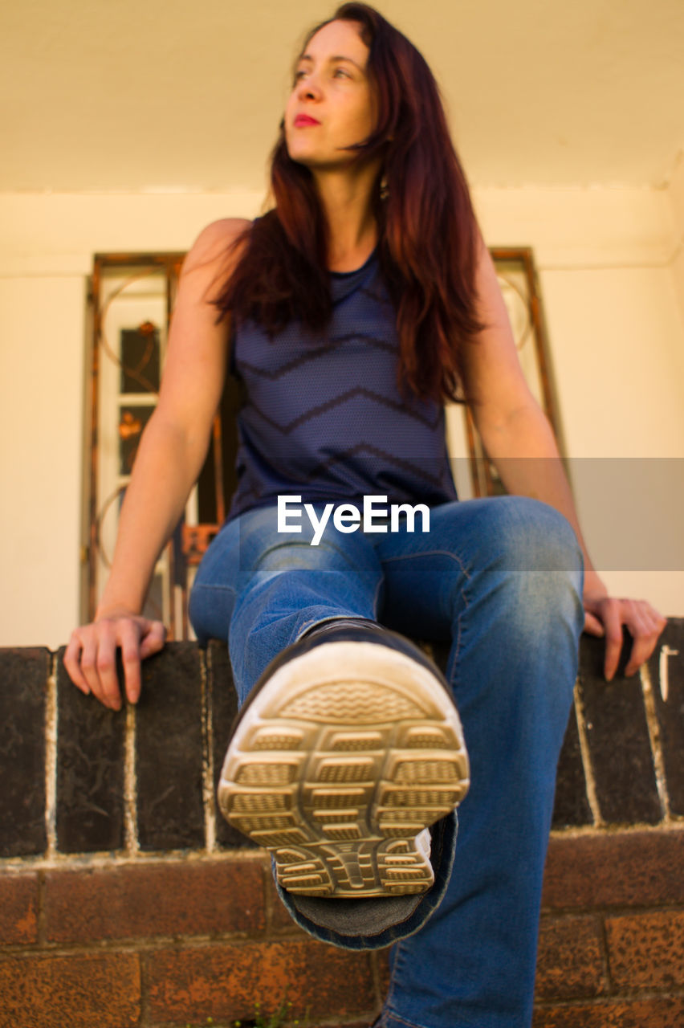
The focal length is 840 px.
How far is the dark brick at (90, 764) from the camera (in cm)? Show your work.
Opposite edges: (61, 651), (60, 852)
Actual span ≈ 27.1 cm
Span in the image = √((61 − 60)² + (852 − 651)²) = 201 px
Depth = focal length × actual span / span in the image = 840 × 27.1 / 201 = 113.3 cm
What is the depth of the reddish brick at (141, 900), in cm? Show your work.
Opposite edges: (43, 908), (264, 893)
Actual span ≈ 29.5 cm
Span in the image = √((264 − 43)² + (908 − 893)²) = 222 px
Depth = focal length × actual span / span in the image = 840 × 29.5 / 222 = 111.6 cm
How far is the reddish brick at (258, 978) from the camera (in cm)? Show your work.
Opposite edges: (145, 988), (373, 975)
Actual span ≈ 30.1 cm
Span in the image = √((373 − 145)² + (988 − 975)²) = 228 px
Depth = focal length × actual span / span in the image = 840 × 30.1 / 228 = 110.9 cm
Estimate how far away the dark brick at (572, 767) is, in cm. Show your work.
Opposite edges: (572, 705), (587, 824)
Actual span ≈ 17.1 cm
Span in the image = √((587 − 572)² + (824 − 705)²) = 120 px
Depth = focal length × actual span / span in the image = 840 × 17.1 / 120 = 119.7 cm
